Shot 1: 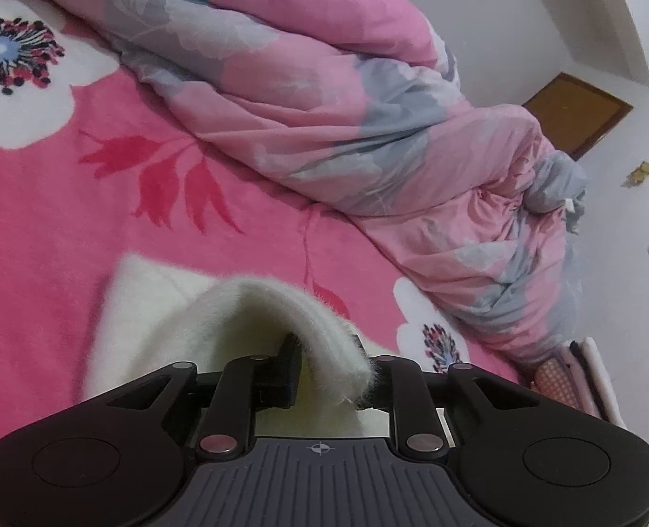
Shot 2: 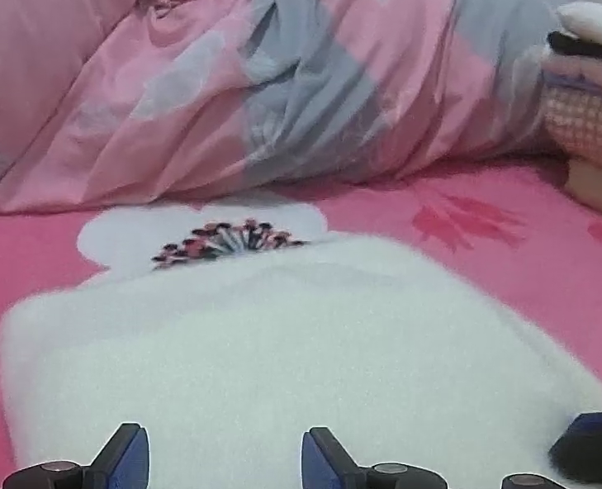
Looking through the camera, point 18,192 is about 46.1 centimeters away.
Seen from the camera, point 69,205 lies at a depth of 46.9 centimeters.
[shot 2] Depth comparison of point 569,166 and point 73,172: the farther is point 569,166.
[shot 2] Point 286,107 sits 49.4 centimeters from the camera.
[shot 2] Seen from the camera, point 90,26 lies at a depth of 48.6 centimeters.
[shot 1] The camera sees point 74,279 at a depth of 13.5 centimeters.
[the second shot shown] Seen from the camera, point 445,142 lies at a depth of 59.7 centimeters.
